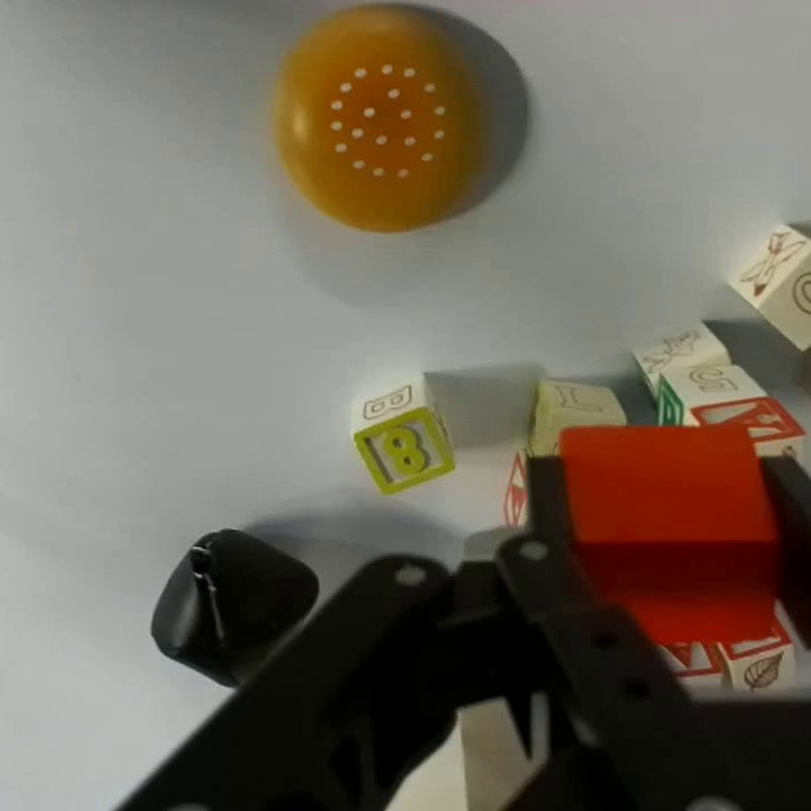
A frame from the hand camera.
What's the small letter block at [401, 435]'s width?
I'd estimate 3.4 cm.
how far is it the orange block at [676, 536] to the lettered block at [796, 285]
They're about 18.5 cm apart.
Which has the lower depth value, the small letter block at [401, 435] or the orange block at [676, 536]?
The nearer one is the orange block.
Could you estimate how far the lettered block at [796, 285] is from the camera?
It's roughly 30.2 cm from the lens.
